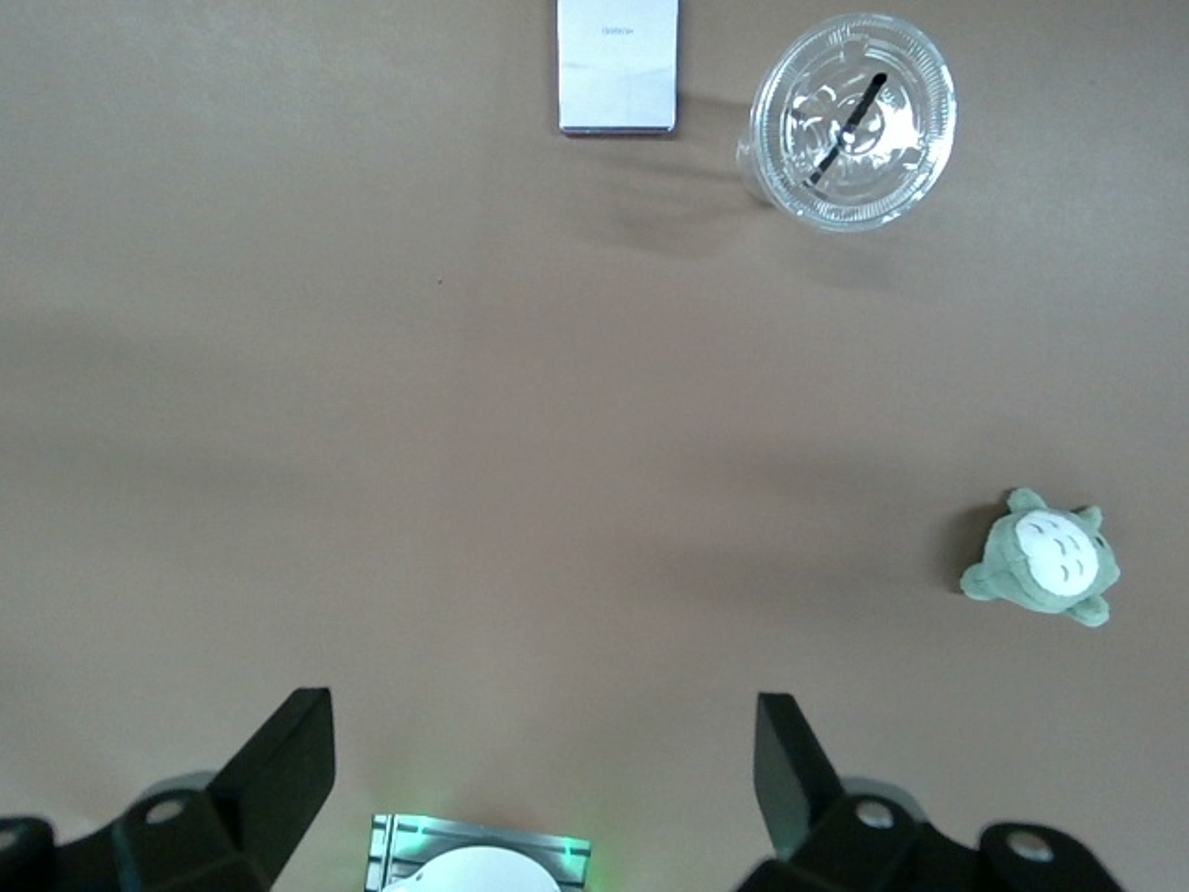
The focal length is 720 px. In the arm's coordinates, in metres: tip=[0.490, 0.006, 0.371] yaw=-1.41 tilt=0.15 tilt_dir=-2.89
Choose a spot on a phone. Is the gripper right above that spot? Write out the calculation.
Phone: at (615, 65)
Going straight down, the gripper lands at: (571, 396)
Gap right in the picture: about 0.031 m
Gap up in the picture: about 0.216 m
Picture right, in the arm's axes = (cos(yaw), sin(yaw)) = (cos(-1.41), sin(-1.41)) = (0.160, -0.987)
Picture up, in the arm's axes = (-sin(yaw), cos(yaw)) = (0.987, 0.160)
Move = gap right * picture right + gap up * picture up = 0.031 * (0.160, -0.987) + 0.216 * (0.987, 0.160) = (0.218, 0.004) m
Target = tip + move = (0.490, 0.006) + (0.218, 0.004) = (0.708, 0.010) m
Length of the move = sqrt(0.218^2 + 0.004^2) = 0.218 m
Lined up (within 0.02 m)? 0.218 >= 0.02, so no
